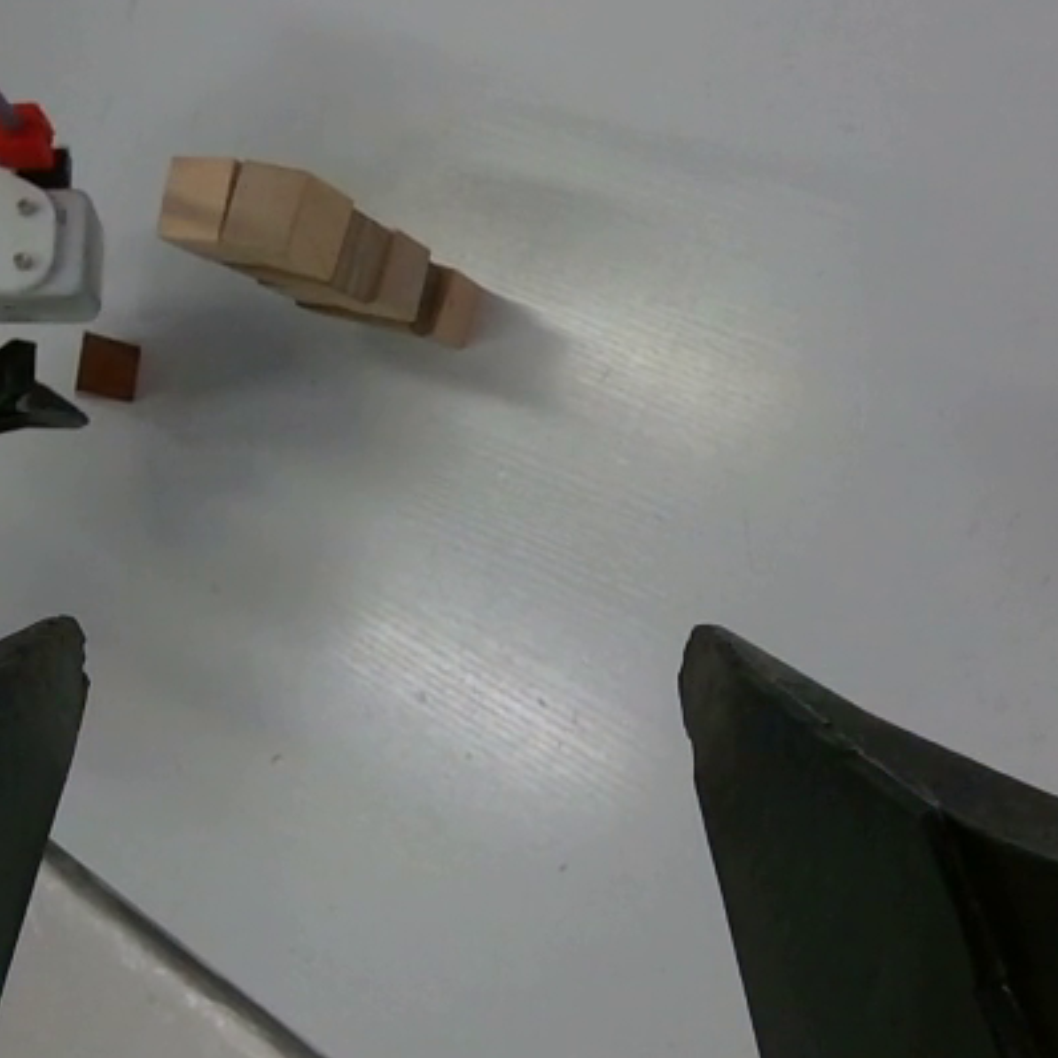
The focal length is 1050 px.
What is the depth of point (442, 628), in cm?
46.1
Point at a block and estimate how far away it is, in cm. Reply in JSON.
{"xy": [285, 219], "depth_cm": 35.2}
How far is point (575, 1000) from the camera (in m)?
0.424
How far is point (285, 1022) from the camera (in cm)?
48.5
